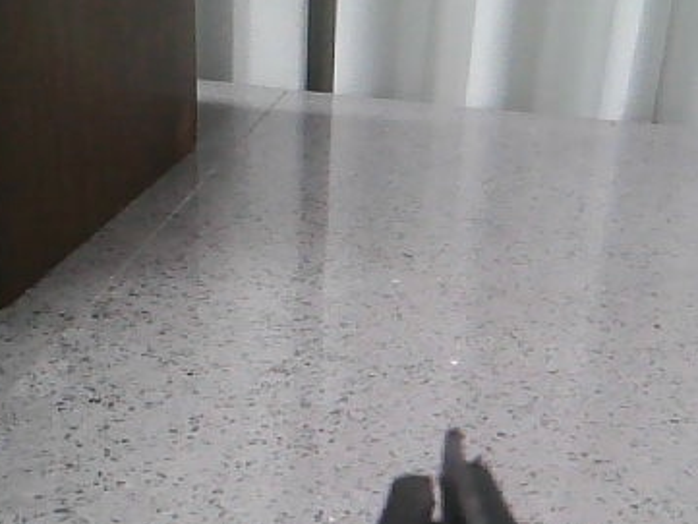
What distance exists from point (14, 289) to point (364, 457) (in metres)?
0.169

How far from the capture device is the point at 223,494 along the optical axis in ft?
0.918

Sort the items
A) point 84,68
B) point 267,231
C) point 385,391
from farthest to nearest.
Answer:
point 267,231
point 84,68
point 385,391

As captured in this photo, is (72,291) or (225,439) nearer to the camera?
(225,439)

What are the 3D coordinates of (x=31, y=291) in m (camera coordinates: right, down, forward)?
(-0.128, 0.012, 0.399)

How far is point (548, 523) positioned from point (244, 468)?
92 millimetres

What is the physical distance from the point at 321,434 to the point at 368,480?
2.9 cm

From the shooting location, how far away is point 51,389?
32.9 cm

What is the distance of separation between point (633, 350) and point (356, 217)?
18.0 centimetres

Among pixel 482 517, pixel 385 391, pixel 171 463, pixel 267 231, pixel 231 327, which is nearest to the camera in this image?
pixel 482 517

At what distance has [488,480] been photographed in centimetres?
10.9

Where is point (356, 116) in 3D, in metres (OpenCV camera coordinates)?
(0.006, -0.110, 0.725)

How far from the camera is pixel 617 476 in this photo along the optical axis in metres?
0.297

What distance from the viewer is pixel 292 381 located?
1.125ft

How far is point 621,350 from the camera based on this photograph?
380 millimetres

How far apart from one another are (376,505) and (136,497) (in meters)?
0.068

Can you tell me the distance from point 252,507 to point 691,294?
255 millimetres

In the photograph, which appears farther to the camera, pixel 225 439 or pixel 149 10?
pixel 149 10

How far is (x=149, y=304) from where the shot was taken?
39.5cm

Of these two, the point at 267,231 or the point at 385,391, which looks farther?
the point at 267,231

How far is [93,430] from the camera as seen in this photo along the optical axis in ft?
1.011

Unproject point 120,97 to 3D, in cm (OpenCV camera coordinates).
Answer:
(-11.0, -7.9, 47.6)

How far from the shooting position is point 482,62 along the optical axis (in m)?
0.774
